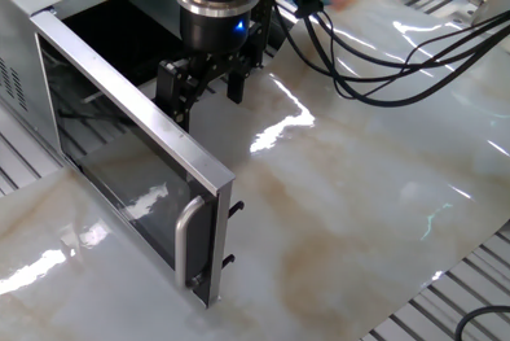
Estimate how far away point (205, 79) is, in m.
0.666
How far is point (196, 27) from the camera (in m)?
0.614
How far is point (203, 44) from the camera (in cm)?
62.5
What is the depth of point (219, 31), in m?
0.610
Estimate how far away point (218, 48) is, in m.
0.626
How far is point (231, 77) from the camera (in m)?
0.741
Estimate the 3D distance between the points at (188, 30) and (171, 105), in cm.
8.2
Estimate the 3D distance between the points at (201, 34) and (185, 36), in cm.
2.4
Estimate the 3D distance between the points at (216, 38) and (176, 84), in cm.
6.5
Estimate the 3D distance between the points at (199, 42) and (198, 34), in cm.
0.9
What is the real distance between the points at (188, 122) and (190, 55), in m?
0.087
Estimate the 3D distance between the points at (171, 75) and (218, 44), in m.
0.058
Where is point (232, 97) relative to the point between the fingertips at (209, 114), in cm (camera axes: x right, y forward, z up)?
3.0, 1.6, 2.5
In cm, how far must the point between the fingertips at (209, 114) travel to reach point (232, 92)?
4.3
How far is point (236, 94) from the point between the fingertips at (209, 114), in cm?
4.4
